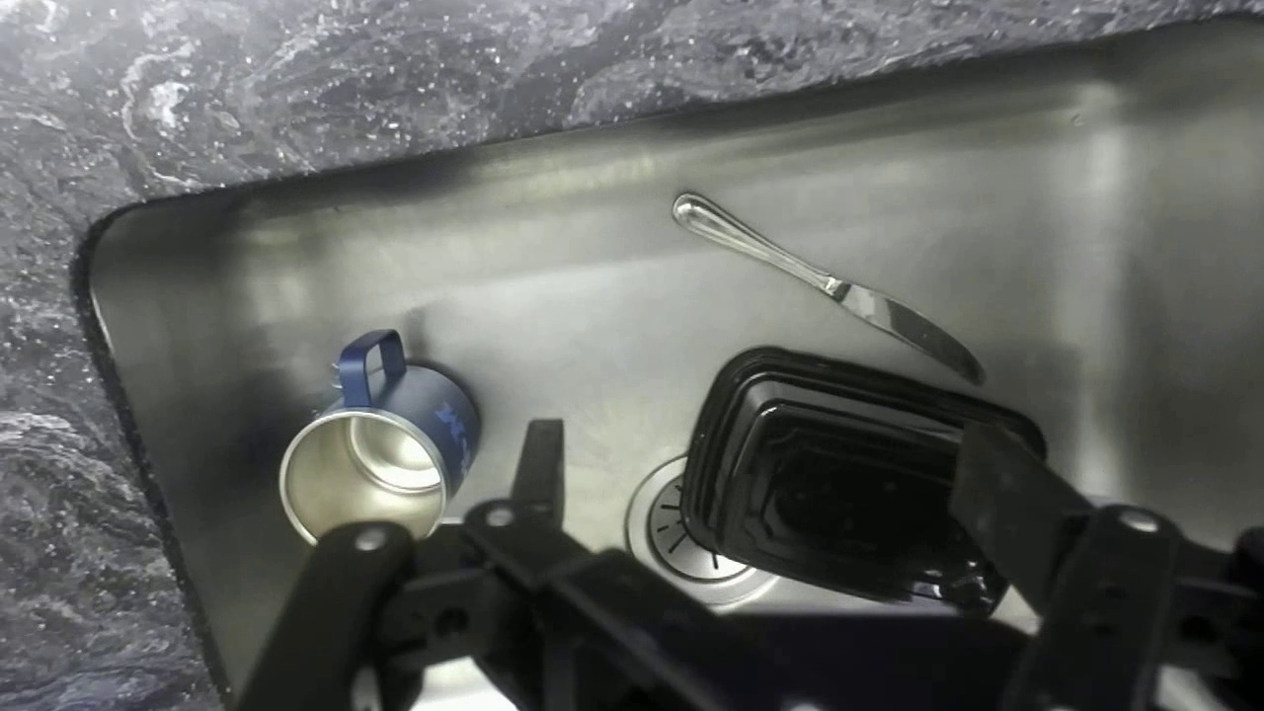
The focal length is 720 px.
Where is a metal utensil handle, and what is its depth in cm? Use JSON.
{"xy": [699, 215], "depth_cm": 43.2}
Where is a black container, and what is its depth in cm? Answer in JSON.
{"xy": [827, 435], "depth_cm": 42.6}
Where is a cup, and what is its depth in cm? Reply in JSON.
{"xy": [375, 465], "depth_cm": 46.5}
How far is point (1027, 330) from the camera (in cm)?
44.2
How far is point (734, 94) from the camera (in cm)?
28.2
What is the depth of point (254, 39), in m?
0.275
